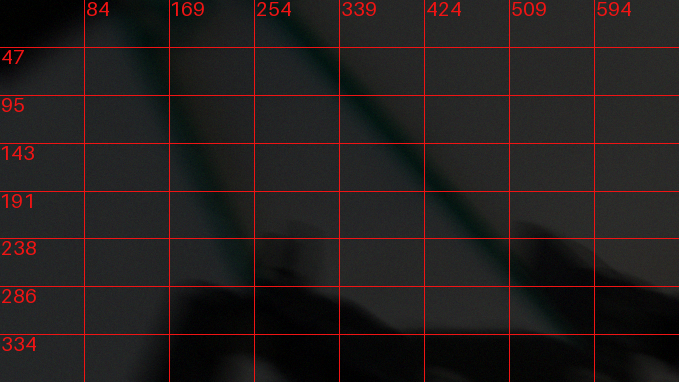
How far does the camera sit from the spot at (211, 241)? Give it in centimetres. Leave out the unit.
20.0

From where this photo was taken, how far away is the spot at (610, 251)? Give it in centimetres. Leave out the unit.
20.1

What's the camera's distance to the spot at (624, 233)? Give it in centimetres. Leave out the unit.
20.0

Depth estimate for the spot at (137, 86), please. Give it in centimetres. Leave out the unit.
18.5

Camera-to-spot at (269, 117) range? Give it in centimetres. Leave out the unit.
18.8

